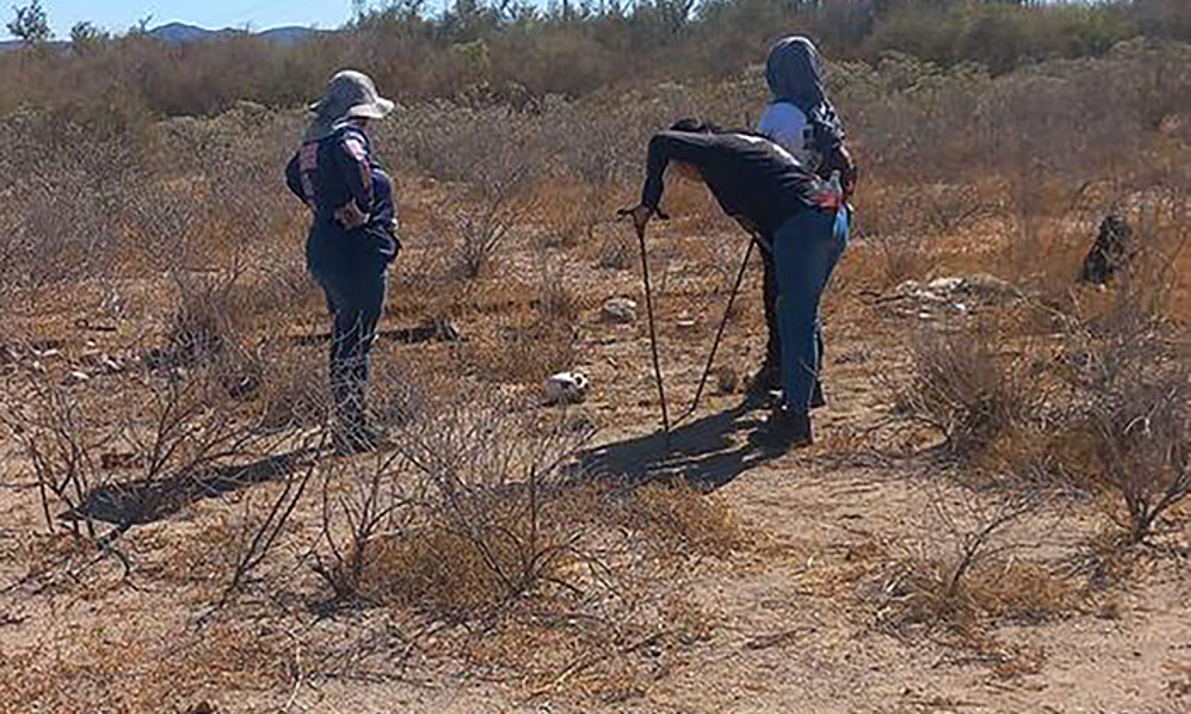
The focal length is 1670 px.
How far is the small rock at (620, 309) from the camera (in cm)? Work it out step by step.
Endpoints: (599, 309), (636, 309)
Physical span ≈ 24.1 cm
Span in pixels = 636 - 599 = 37 px
Depth = focal length · physical span / span in pixels = 1670 · 24.1 / 37 = 1087.8 cm
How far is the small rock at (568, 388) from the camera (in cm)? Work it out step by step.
Endpoints: (542, 388), (590, 388)
Physical span ≈ 24.2 cm
Span in pixels = 590 - 542 = 48 px
Depth = focal length · physical span / span in pixels = 1670 · 24.2 / 48 = 842.0 cm
